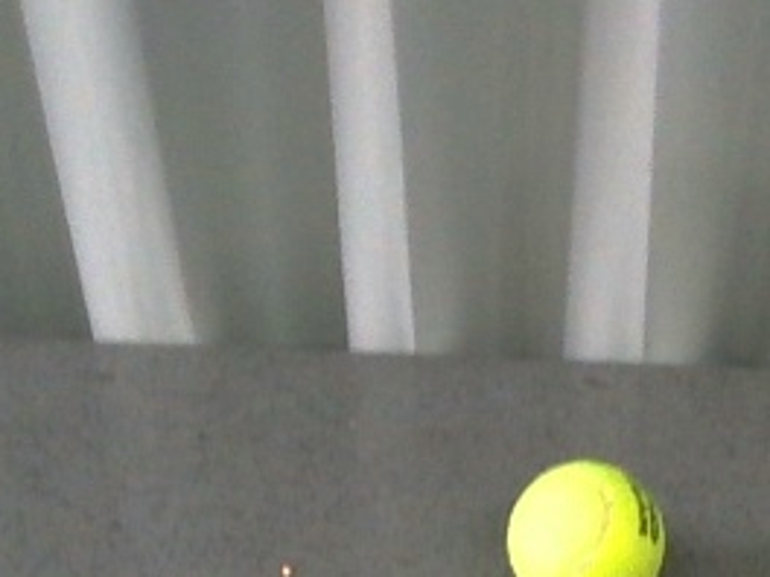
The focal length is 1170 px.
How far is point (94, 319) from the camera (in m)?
0.719
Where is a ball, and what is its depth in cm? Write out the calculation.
Location: (581, 523)
Opposite edges: (508, 540), (663, 540)
Apparent size = 663 - 508 = 155 px
True size ≈ 6.6 cm
Depth = focal length * true size / apparent size = 1170 * 6.6 / 155 = 49.8 cm
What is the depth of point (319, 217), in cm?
69.4
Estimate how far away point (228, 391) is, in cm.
66.1
